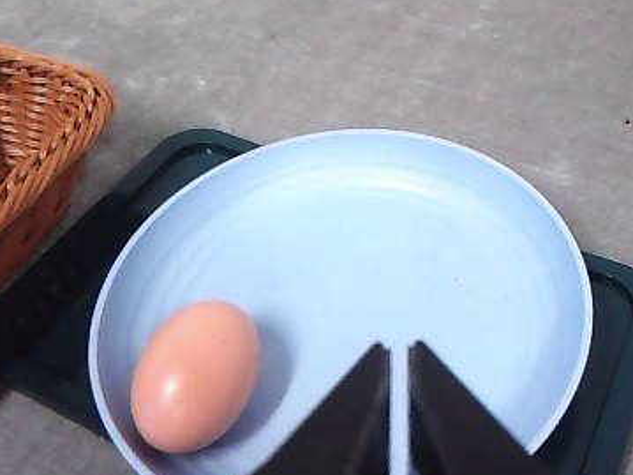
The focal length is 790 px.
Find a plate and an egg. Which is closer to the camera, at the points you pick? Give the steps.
Plate: pixel (351, 239), depth ≈ 37.2 cm
Egg: pixel (198, 366), depth ≈ 28.7 cm
Compare the depths: 28.7 < 37.2
Closer to the camera: egg
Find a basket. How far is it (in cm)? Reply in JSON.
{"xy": [34, 124], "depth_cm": 40.5}
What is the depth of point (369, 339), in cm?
33.5
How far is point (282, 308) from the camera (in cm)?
34.8
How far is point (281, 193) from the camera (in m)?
0.384
